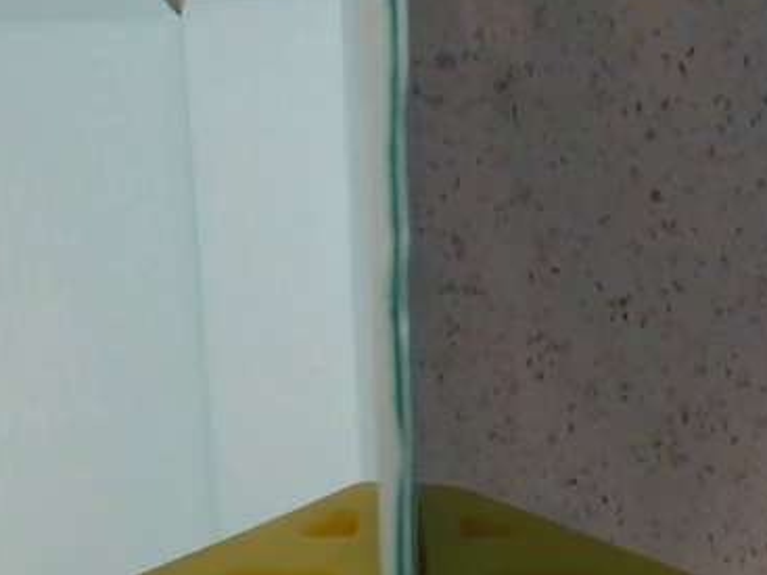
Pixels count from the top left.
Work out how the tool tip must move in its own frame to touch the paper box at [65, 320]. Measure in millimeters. Move the gripper 79 mm left, 34 mm down and 92 mm forward.
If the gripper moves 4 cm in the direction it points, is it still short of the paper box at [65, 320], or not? Yes.
